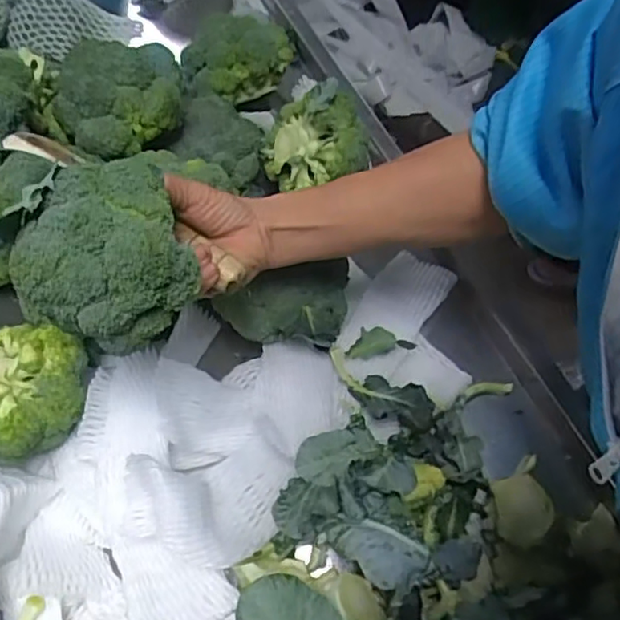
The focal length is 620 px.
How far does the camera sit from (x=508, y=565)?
49.7 centimetres

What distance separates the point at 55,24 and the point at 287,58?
296 millimetres

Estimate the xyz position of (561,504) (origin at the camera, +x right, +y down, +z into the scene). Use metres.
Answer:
(0.210, 0.163, 0.531)

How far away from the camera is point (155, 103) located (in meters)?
0.579

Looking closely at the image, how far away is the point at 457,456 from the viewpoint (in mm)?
537

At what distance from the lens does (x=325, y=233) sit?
1.521ft

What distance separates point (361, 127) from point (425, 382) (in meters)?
0.269

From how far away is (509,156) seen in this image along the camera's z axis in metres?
0.401

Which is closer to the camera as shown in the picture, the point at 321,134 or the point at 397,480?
the point at 397,480

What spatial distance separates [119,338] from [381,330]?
0.280m

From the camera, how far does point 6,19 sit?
74.6 centimetres

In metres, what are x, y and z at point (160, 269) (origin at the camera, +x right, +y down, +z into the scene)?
(-0.085, -0.023, 0.349)

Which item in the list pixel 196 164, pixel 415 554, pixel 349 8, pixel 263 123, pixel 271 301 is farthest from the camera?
pixel 349 8

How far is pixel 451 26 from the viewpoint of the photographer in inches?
73.90

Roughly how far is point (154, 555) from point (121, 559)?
0.023 m

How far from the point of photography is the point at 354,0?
194.1 centimetres

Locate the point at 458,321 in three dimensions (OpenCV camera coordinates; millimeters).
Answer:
(146, 11, 618)

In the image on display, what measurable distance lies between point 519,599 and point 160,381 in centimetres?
30.9

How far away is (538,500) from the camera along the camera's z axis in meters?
0.490

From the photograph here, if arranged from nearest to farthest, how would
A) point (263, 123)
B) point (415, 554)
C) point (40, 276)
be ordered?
point (40, 276) < point (415, 554) < point (263, 123)

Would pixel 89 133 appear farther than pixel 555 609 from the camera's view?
Yes

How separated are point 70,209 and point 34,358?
0.203 meters

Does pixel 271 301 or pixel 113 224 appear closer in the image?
pixel 113 224
